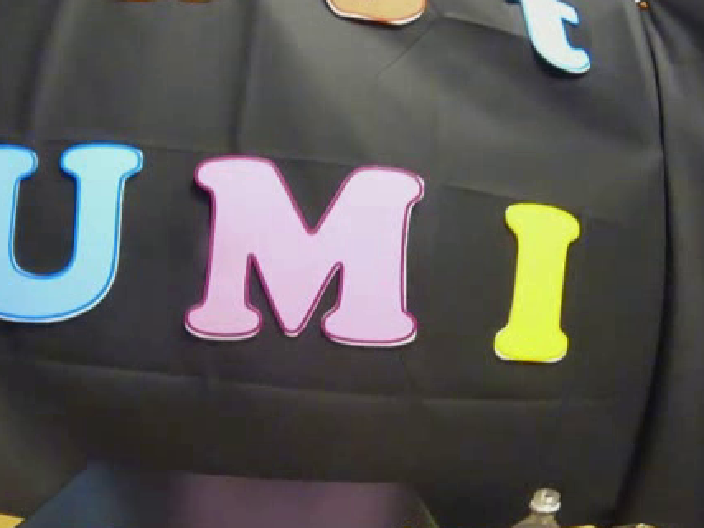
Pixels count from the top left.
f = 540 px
closest between the surface at (x=432, y=136) and the surface at (x=197, y=388): The surface at (x=197, y=388).
camera range to the surface at (x=221, y=83): 84 cm.
the surface at (x=185, y=309) ↔ the surface at (x=197, y=388) distance: 14 cm.
the surface at (x=515, y=357) depth: 91 cm.
the surface at (x=284, y=520) depth estimate: 37 cm.
distance from camera to the surface at (x=185, y=309): 77 cm.
the surface at (x=198, y=500) z-depth: 40 cm.
